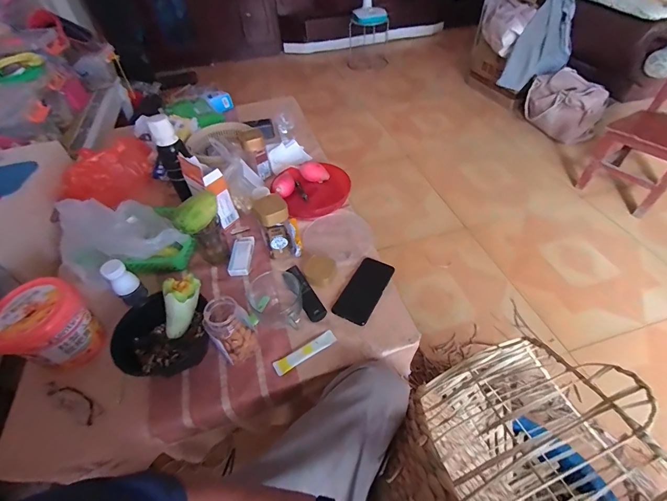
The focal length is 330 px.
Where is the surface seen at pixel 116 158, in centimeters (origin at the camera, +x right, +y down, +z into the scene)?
(-59.5, -25.2, 90.6)

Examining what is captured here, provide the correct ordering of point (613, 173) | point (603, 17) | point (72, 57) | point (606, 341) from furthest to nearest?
point (603, 17)
point (613, 173)
point (72, 57)
point (606, 341)

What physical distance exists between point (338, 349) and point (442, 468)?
0.796 ft

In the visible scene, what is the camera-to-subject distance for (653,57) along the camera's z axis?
1.567m

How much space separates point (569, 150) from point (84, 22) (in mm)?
2939

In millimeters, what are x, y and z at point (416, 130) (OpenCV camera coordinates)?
(467, -673, 1860)

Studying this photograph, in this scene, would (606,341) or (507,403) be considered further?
(606,341)

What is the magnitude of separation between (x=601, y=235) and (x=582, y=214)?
12.7 cm

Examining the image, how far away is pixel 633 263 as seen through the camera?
49.06 inches

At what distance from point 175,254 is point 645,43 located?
7.344 ft

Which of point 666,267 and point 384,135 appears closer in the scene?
point 666,267

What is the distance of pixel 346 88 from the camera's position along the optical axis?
2155 mm

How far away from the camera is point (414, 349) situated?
629 mm

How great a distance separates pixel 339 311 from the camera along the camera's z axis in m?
0.667

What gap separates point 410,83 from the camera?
7.072ft

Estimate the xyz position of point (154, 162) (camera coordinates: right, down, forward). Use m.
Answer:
(-0.535, -0.263, 0.987)

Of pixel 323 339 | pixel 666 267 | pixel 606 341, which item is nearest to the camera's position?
pixel 323 339

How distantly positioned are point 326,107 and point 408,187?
0.854m

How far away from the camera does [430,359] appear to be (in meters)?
1.031

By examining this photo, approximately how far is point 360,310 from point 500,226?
3.252 ft

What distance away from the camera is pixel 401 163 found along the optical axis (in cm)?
168.7

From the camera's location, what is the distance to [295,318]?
60.0 centimetres

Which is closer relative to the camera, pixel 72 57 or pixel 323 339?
pixel 323 339
